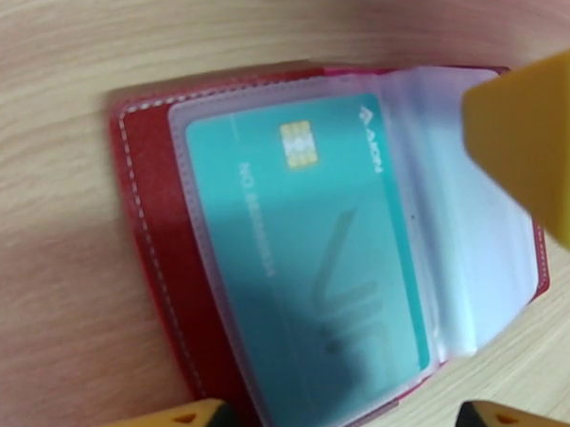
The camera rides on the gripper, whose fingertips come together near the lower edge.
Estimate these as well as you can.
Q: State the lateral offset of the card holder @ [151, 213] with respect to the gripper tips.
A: 4.3 centimetres to the left.
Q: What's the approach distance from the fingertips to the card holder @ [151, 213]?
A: 1.5 centimetres.
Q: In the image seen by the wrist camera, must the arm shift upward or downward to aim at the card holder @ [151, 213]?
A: Up.
